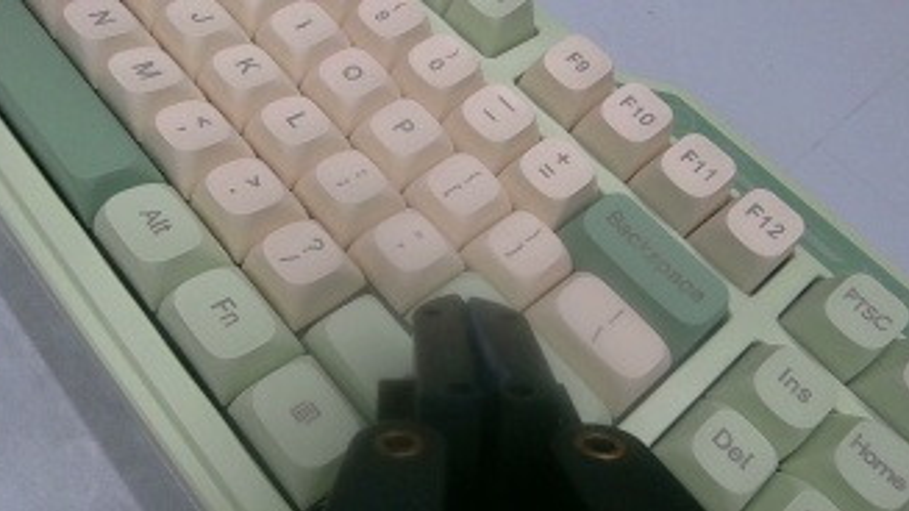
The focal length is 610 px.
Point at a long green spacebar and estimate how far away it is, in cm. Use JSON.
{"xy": [82, 145], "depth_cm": 11.8}
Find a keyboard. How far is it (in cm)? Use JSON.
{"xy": [268, 168], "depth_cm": 12.4}
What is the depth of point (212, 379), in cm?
10.5
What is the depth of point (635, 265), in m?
0.123
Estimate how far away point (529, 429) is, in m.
0.075
